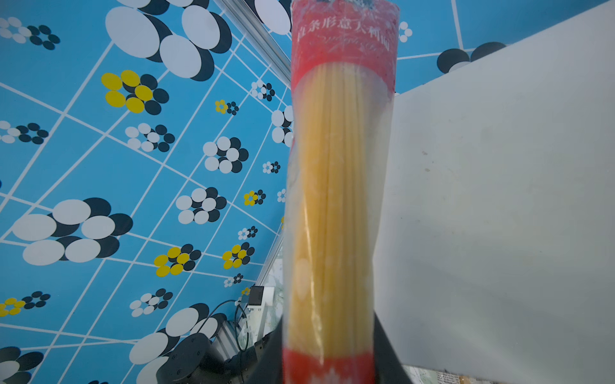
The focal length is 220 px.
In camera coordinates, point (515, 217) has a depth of twelve centimetres.
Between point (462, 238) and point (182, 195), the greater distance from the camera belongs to point (182, 195).
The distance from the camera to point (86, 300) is forty-four centimetres.
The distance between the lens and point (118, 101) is forty-one centimetres.
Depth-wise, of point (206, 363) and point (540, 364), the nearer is point (540, 364).
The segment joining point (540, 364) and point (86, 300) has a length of seventy centimetres.
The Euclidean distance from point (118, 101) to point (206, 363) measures forty-six centimetres.
